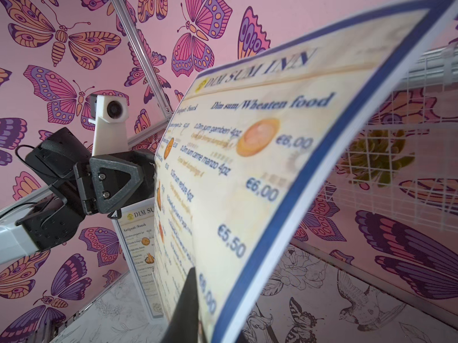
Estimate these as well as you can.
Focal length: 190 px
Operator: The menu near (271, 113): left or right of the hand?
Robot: Right.
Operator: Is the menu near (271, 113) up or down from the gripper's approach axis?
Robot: It's up.
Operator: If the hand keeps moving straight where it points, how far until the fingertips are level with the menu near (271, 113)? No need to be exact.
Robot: 1 centimetre.
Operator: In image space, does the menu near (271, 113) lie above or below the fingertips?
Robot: In the image, the menu near (271, 113) is above the fingertips.
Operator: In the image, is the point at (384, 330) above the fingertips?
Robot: No.
